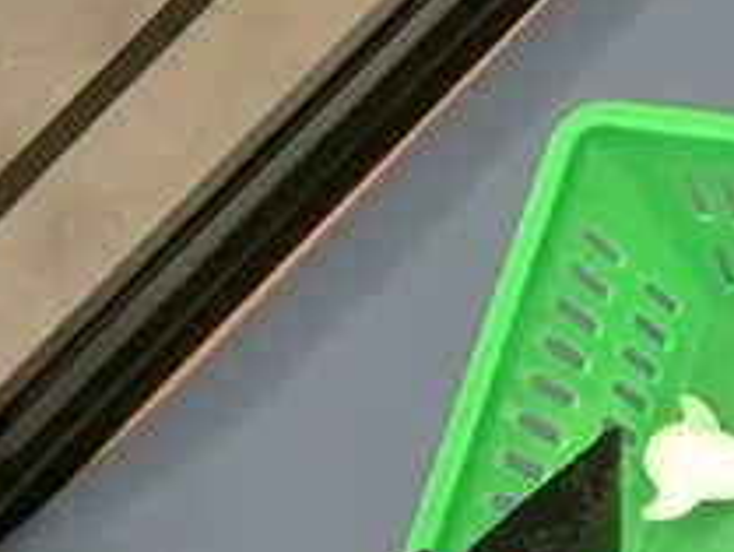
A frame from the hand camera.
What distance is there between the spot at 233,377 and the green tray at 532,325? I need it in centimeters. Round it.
12 centimeters
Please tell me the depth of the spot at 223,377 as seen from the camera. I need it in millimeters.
It's 295 millimeters away.
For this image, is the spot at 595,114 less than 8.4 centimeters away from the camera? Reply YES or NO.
NO
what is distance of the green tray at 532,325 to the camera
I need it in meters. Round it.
The depth is 0.19 meters.
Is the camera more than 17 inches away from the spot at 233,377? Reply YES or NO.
NO
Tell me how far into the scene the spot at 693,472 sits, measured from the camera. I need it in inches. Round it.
It's roughly 8 inches from the lens.
